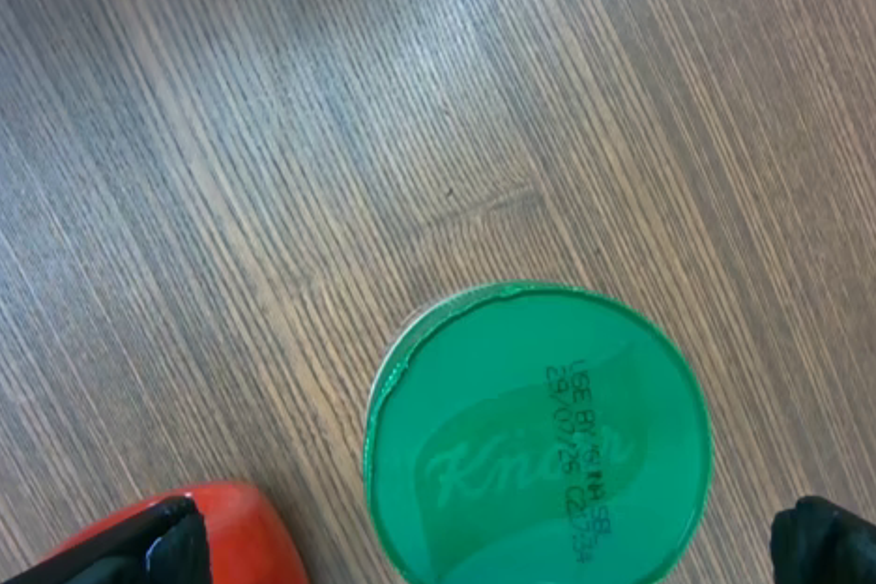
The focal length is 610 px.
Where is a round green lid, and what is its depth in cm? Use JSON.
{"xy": [541, 459], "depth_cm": 11.3}
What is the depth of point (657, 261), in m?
0.206
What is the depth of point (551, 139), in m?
0.199
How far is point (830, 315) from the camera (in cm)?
21.7
